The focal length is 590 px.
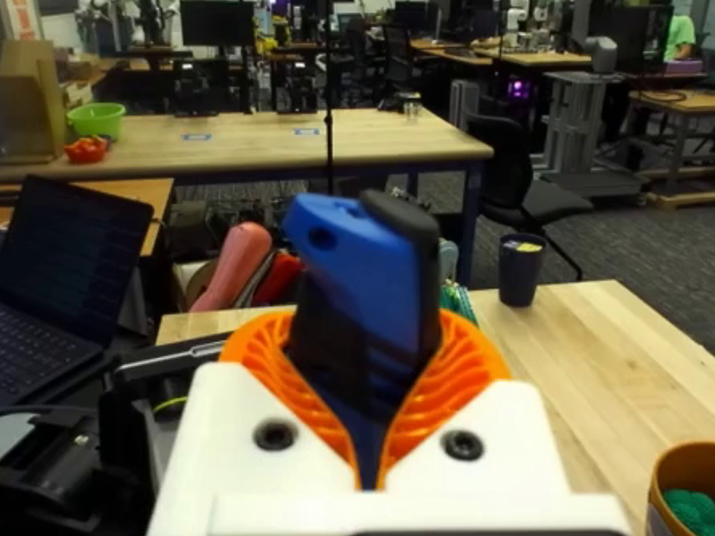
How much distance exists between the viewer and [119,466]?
285 millimetres

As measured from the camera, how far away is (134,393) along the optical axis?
0.871ft

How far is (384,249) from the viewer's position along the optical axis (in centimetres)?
11.5

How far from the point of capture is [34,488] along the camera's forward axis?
28.2 centimetres

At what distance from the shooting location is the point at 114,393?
0.266 meters

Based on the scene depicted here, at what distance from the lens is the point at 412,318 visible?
0.118m

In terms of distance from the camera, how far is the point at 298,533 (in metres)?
0.074
